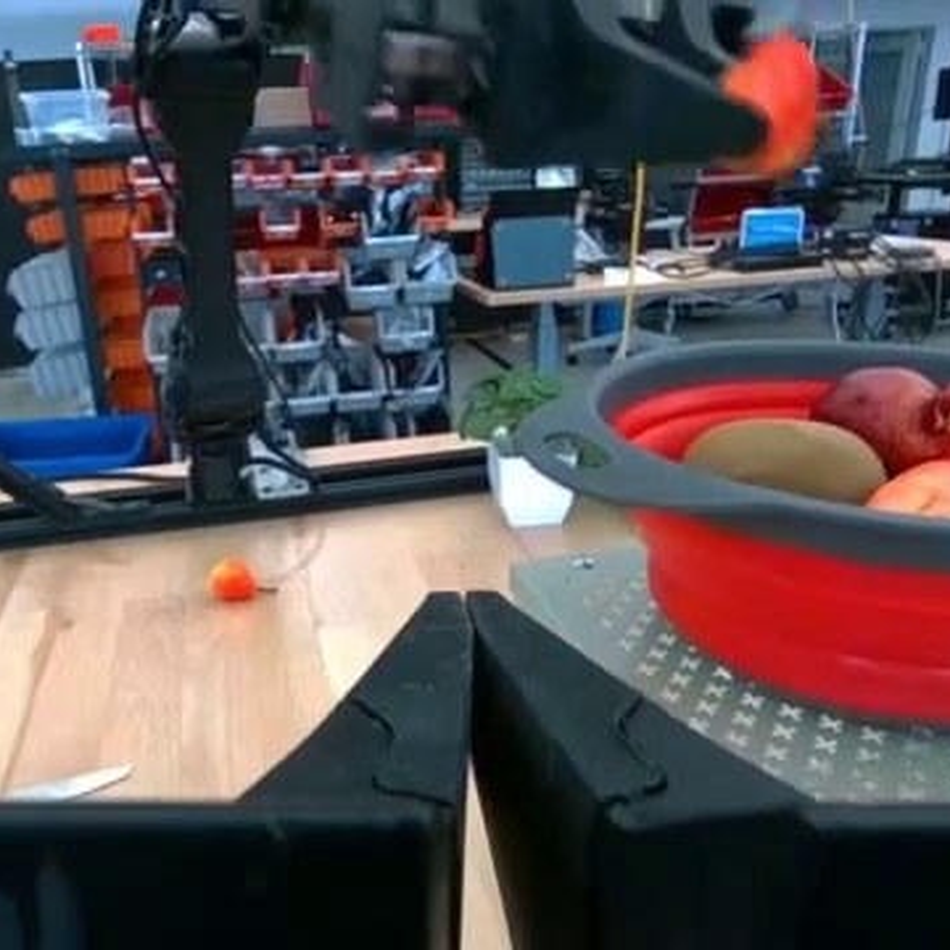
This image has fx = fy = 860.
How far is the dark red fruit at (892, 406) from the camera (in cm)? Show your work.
True size ≈ 4.5 cm
Opposite edges: (848, 373), (947, 448)
Apparent size = √((947 − 848)² + (448 − 373)²) = 124 px
Depth = focal length × true size / apparent size = 860 × 4.5 / 124 = 31.2 cm
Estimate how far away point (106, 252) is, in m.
2.784
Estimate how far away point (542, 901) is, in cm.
7.2
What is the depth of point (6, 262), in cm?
386.2
